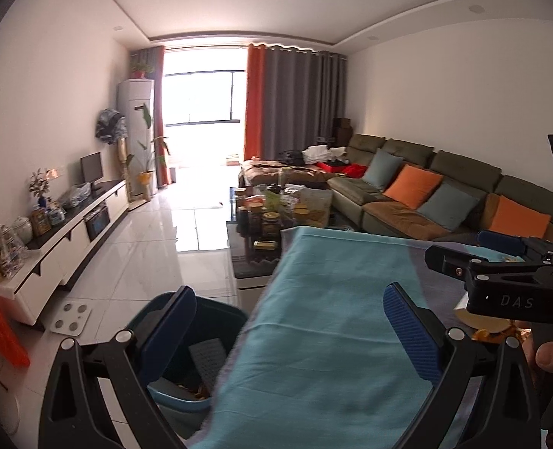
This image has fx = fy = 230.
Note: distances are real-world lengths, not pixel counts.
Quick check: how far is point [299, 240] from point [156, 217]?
2.38 meters
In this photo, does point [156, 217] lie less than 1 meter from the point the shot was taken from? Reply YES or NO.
NO
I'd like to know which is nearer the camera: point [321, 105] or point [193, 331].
point [193, 331]
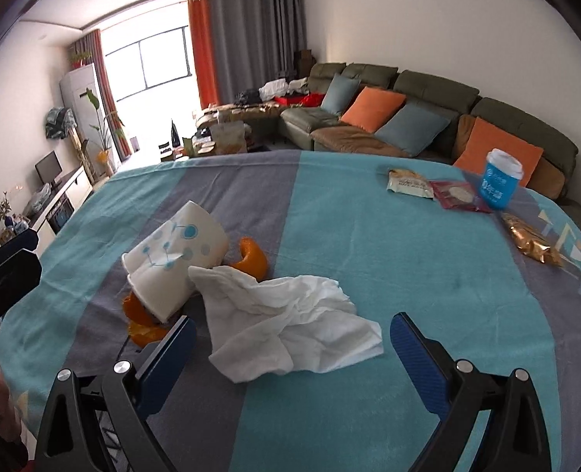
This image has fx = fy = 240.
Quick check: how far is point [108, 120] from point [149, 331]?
3.73 meters
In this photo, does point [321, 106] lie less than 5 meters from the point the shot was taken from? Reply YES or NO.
YES
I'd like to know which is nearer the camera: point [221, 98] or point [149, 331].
point [149, 331]
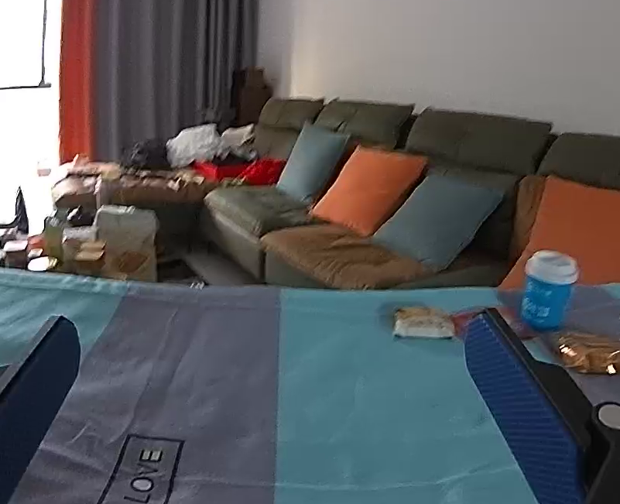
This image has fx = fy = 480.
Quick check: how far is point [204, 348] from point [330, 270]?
1.13 meters
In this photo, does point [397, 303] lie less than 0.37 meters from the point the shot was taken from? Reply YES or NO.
NO
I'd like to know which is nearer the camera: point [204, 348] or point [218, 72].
point [204, 348]
